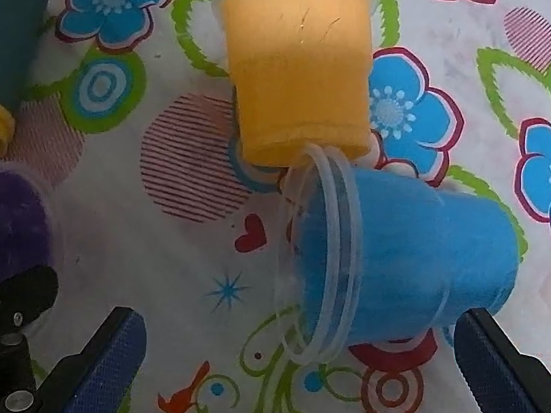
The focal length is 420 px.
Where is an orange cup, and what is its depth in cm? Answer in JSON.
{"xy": [302, 67], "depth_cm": 15.2}
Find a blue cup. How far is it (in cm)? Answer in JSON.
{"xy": [397, 257], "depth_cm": 12.1}
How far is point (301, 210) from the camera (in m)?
0.190
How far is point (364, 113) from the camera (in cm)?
16.1
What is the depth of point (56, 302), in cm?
17.1
